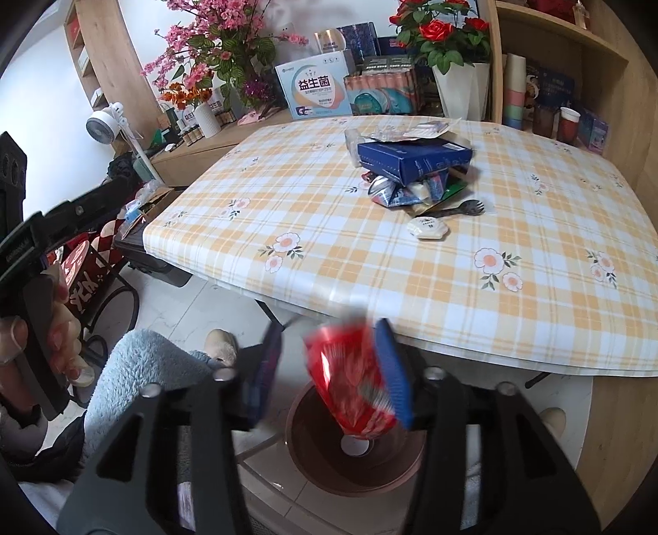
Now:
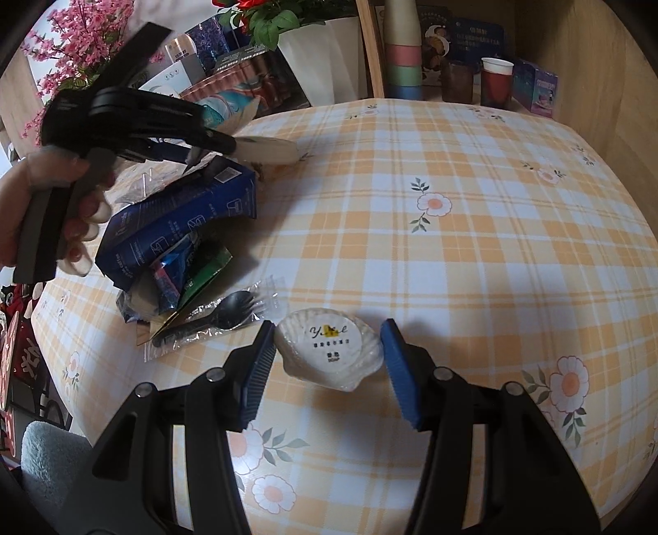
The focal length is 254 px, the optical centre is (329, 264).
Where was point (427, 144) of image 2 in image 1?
[532, 158]
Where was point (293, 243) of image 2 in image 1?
[487, 188]
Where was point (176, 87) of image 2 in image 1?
[334, 72]
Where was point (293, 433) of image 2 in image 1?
[514, 254]
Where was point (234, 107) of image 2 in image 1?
[395, 102]
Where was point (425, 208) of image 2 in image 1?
[539, 187]
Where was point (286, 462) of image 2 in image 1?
[514, 265]
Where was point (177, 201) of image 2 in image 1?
[438, 148]
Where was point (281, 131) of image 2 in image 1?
hidden
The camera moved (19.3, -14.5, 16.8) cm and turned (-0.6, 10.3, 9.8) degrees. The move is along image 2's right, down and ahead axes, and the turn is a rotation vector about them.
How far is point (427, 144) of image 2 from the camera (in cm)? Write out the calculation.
In image 1: (532, 158)
Lens distortion: too large to triangulate
Estimated depth ≈ 25.7 cm
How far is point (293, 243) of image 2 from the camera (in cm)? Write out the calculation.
In image 1: (487, 188)
Lens distortion: too large to triangulate
Estimated depth ≈ 20.2 cm
